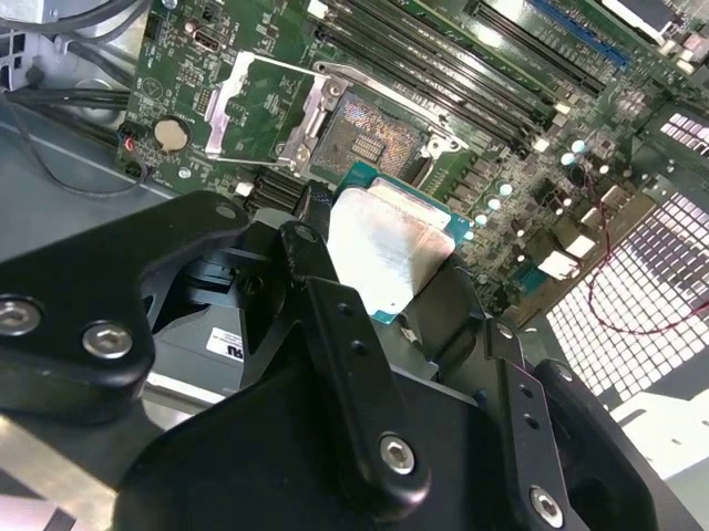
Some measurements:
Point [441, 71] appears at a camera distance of 25.1 cm.
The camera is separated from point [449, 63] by 24.8 cm.
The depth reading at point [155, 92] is 26.3 cm.
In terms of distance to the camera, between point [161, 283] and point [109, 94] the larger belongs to point [109, 94].
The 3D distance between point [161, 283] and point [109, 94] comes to 25.0 cm.
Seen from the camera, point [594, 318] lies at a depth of 27.0 cm.
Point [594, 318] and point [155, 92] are 30.2 cm apart.
